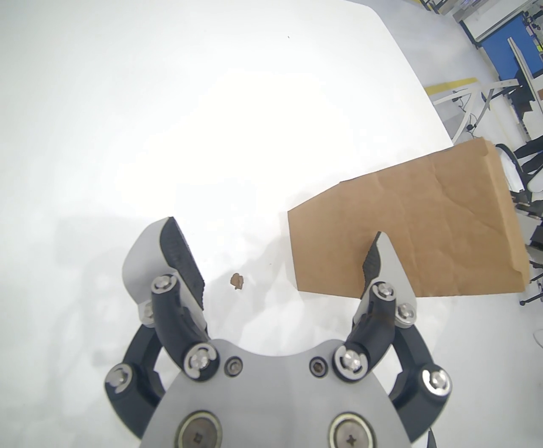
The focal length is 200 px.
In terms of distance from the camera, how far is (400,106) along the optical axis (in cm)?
37.1

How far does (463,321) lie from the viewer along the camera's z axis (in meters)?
0.385

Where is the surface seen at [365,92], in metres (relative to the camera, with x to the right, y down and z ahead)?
(0.145, -0.216, 0.327)

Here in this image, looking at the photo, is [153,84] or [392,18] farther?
[392,18]

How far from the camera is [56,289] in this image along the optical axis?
0.390 feet

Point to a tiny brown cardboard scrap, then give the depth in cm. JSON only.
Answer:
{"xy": [236, 281], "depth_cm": 17.4}

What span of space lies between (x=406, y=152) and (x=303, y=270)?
0.302 m

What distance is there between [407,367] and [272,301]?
12.5 cm

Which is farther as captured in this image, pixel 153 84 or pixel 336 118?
pixel 336 118

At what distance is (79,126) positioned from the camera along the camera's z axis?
0.462 feet

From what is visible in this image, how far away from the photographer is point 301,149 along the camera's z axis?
238 mm

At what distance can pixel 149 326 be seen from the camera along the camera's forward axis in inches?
3.20

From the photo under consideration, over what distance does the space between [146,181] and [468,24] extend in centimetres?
626.4

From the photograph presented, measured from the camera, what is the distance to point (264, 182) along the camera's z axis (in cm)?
20.6

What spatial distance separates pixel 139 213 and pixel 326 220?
0.143 metres

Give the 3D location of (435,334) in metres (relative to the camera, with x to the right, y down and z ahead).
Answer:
(0.229, 0.160, 0.278)

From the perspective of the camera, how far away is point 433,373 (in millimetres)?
64

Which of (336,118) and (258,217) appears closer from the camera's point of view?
(258,217)
